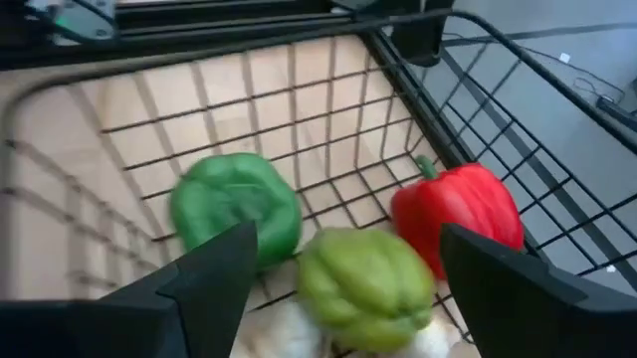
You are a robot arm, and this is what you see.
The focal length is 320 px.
How far in front of the end effector tip, along its axis, is the green fruit @ [365, 278] (centimetres)? Return JSON. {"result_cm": 3.3}
Please give the horizontal and the vertical move that line up the jaws with the green fruit @ [365, 278]. Measure in centimetres. Return JSON. Count right and down as positive. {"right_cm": 1.1, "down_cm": 4.2}
can u tell if the green pepper @ [231, 192] is left or right of gripper
Return JSON. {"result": "left"}
Along the direction of approach, how far does the green pepper @ [231, 192] lie ahead of the tips (centimetres)? Return JSON. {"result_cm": 6.9}
